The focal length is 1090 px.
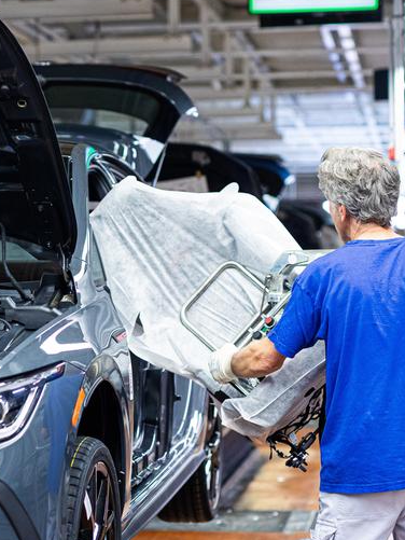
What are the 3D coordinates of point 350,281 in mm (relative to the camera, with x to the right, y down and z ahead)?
(382, 31, 2803)

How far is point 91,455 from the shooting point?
318cm

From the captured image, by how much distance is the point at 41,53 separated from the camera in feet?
46.1

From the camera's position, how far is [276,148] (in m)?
29.2

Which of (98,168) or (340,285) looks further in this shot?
(98,168)

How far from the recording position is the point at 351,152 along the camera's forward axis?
2.89 meters

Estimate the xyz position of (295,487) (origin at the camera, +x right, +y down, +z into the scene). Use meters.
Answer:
(0.58, 1.35, 6.75)

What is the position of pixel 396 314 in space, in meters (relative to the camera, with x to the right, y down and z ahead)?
(0.50, 0.11, 2.78)

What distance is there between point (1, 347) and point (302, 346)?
908mm

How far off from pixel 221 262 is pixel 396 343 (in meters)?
0.90

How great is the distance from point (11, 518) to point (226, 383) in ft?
2.52

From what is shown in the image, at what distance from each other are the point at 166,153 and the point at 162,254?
15.1 feet

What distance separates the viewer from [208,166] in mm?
8060

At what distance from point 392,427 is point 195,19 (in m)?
14.3

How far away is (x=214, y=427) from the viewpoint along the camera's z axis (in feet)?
18.4

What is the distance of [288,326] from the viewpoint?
286cm

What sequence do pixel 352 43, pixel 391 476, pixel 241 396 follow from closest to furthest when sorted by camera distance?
pixel 391 476, pixel 241 396, pixel 352 43

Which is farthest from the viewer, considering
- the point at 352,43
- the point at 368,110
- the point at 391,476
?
the point at 368,110

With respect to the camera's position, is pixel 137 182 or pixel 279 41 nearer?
pixel 137 182

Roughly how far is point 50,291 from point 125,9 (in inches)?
277

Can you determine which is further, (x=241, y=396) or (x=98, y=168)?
(x=98, y=168)

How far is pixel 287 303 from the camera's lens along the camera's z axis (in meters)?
3.15

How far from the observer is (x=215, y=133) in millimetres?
22224
